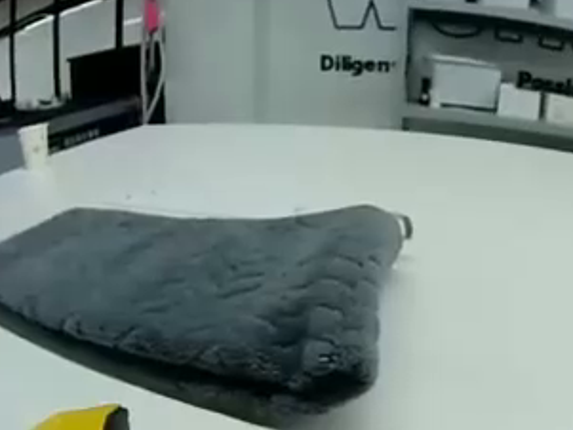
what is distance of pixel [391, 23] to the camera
It's roughly 232.0 centimetres from the lens.
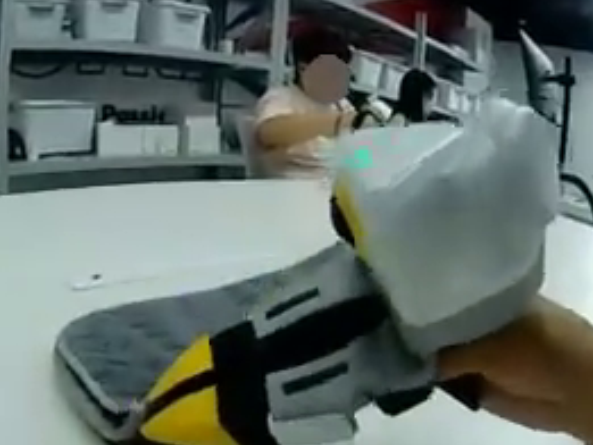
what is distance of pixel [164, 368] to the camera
It's roughly 28.2 centimetres from the lens.
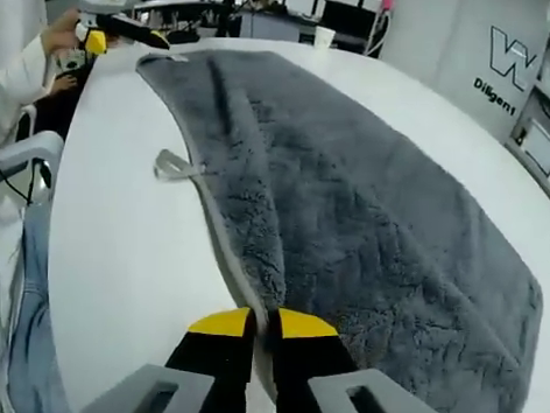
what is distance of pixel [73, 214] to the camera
It's roughly 13.8 centimetres from the lens.
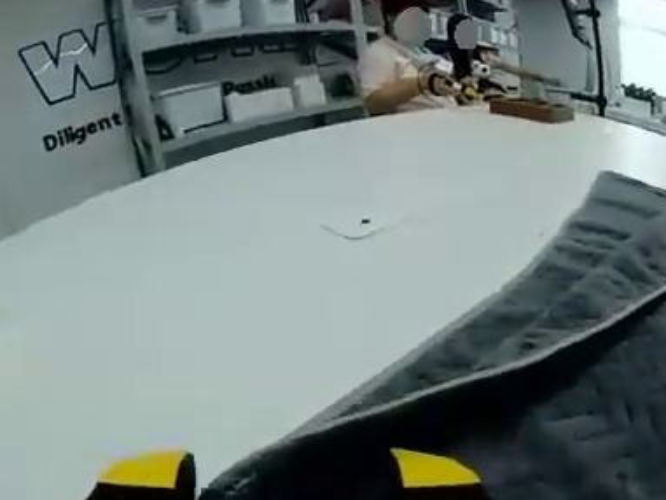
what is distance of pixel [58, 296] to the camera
It's roughly 30.2 centimetres from the lens.
